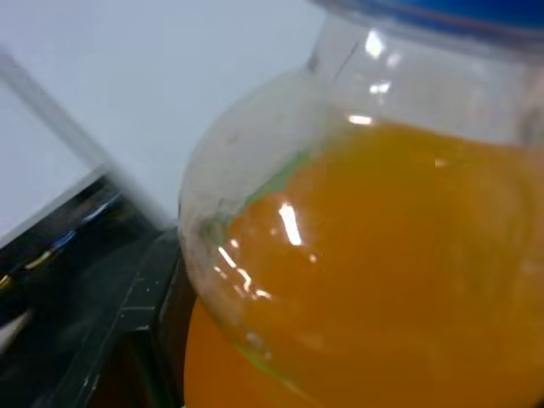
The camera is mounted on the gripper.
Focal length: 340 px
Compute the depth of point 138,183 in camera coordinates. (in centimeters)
92.6 centimeters
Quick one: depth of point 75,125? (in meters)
0.872 meters
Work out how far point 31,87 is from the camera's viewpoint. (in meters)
0.846 meters
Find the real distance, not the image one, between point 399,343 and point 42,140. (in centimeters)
108.1 centimeters
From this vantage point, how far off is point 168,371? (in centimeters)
6.9 centimeters
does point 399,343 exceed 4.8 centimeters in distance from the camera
Yes
